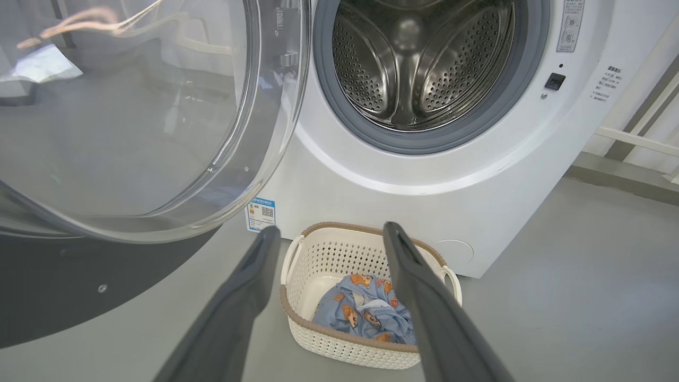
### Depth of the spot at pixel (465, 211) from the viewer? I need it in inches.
19.4 inches

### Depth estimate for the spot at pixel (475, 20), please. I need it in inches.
22.2 inches

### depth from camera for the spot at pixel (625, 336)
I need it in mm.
547 millimeters

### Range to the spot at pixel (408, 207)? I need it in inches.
20.0 inches

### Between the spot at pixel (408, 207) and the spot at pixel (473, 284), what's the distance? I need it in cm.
27.7 centimeters

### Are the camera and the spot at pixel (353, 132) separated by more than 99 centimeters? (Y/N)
N

